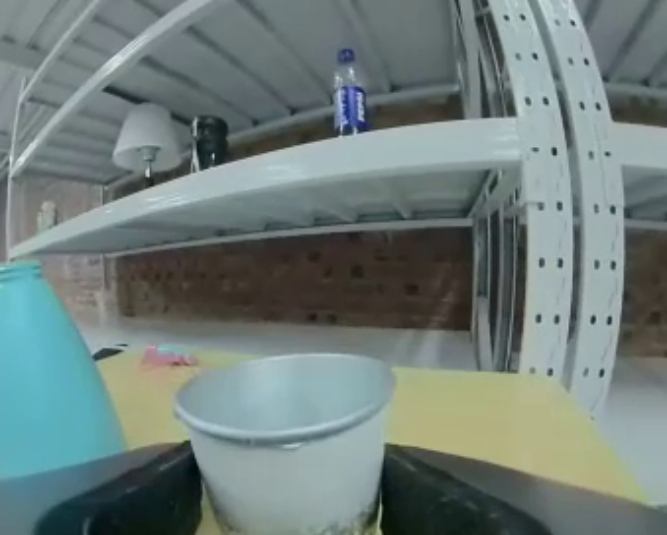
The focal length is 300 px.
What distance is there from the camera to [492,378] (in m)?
0.313

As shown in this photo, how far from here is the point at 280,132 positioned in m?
1.134

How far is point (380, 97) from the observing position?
91.9cm

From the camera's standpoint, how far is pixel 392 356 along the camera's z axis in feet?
2.258

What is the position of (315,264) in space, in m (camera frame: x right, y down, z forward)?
(-0.064, -0.011, 1.096)

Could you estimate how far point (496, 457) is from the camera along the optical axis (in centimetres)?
17.6

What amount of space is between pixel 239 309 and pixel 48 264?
7.670 feet

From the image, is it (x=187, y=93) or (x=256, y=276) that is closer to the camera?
(x=187, y=93)

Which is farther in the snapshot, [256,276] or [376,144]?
[256,276]

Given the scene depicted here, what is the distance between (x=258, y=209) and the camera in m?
0.598

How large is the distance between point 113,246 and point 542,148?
56.19 inches

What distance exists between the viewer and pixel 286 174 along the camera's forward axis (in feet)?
1.270

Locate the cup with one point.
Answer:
[284, 425]

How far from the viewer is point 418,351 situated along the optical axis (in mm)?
724

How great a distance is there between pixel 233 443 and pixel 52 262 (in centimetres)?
311.9

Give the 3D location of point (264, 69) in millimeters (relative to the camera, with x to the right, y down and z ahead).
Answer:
(-183, -578, 776)

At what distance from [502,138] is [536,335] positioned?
213mm

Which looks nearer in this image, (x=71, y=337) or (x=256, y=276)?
(x=71, y=337)

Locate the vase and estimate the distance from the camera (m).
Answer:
[40, 374], 0.093 m
